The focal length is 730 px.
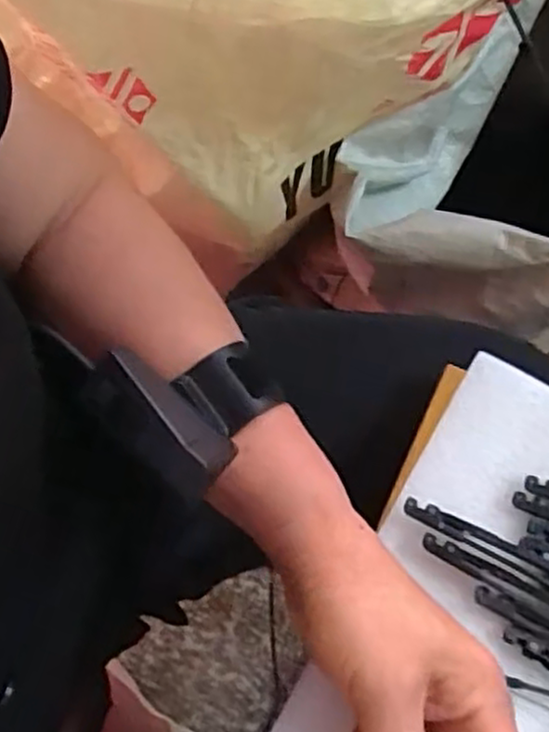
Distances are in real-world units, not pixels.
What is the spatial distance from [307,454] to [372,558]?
5.2cm

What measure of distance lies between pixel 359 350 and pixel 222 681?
20.05 inches

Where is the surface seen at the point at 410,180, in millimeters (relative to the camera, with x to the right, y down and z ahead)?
(109, -154, 605)

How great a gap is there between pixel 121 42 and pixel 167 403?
0.178 meters

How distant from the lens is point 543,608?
0.341m

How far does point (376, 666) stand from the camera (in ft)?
0.897

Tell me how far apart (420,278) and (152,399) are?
308 mm

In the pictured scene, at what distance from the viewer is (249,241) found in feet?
1.893

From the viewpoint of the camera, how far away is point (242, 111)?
16.85 inches

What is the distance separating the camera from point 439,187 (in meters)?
0.653

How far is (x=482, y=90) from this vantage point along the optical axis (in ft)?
2.080

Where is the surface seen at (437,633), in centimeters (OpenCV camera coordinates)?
(6.0, 10.0, 28.4)

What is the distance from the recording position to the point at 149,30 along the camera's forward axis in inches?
12.97

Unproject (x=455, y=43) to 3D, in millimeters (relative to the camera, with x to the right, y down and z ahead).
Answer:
(117, -213, 482)

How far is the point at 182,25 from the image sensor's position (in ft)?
1.082

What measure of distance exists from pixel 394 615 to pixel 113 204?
0.221 m

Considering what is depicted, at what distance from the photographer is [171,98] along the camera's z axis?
38.7 centimetres

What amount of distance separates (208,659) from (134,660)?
0.081 m
